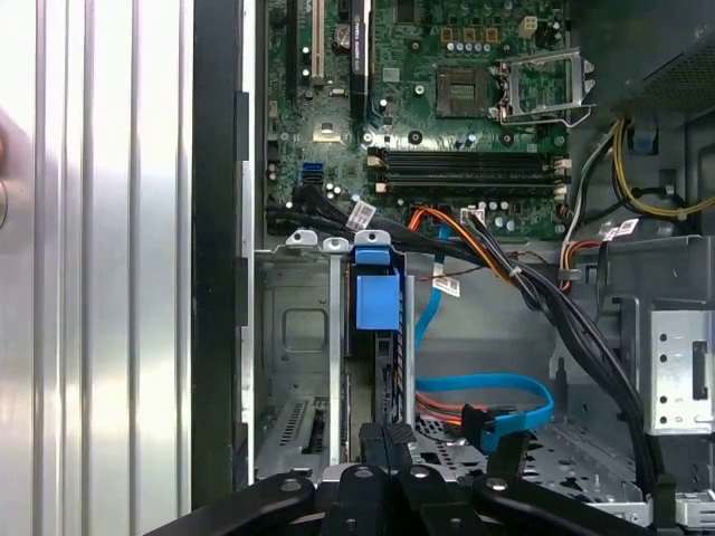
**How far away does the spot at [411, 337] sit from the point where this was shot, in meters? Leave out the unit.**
0.228

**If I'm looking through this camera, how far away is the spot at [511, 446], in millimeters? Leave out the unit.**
193

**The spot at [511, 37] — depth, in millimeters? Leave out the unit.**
360

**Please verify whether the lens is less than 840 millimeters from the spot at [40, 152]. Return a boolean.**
True

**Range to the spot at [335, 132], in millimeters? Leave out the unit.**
358

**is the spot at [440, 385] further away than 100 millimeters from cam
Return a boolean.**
True

